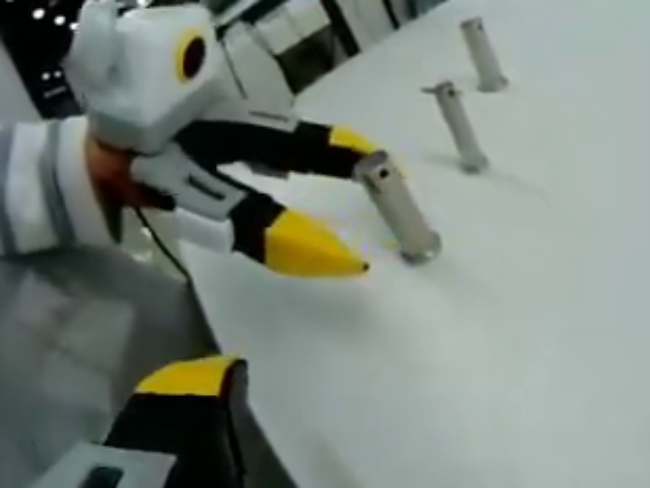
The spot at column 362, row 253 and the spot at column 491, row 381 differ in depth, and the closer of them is the spot at column 491, row 381.
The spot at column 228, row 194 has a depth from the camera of 8.5 in.
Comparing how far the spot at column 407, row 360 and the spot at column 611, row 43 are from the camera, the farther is the spot at column 611, row 43.
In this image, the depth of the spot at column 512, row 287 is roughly 7.7 in.
